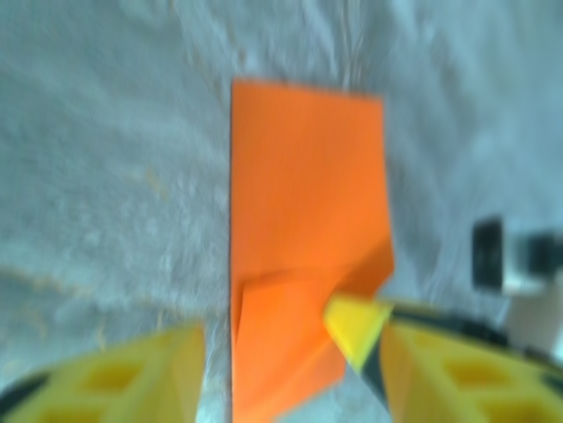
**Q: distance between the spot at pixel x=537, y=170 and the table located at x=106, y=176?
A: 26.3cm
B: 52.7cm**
B: 52.7cm

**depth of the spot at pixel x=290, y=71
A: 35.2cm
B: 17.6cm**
B: 17.6cm

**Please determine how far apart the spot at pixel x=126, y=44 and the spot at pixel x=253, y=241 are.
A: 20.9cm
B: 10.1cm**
B: 10.1cm

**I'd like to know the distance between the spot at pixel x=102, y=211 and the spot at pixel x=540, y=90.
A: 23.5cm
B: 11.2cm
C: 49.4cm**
C: 49.4cm

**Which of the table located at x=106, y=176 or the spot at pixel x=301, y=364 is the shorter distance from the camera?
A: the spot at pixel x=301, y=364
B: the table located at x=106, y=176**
B: the table located at x=106, y=176

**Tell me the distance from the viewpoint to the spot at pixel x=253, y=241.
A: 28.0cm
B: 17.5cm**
B: 17.5cm

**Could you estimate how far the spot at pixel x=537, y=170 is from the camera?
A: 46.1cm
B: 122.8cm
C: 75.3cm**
A: 46.1cm

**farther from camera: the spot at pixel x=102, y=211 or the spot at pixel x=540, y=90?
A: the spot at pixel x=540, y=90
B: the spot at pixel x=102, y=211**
A: the spot at pixel x=540, y=90

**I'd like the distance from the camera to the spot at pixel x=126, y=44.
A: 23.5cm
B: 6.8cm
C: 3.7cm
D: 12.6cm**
D: 12.6cm

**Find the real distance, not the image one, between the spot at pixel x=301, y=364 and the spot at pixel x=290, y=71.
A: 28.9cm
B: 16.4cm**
B: 16.4cm

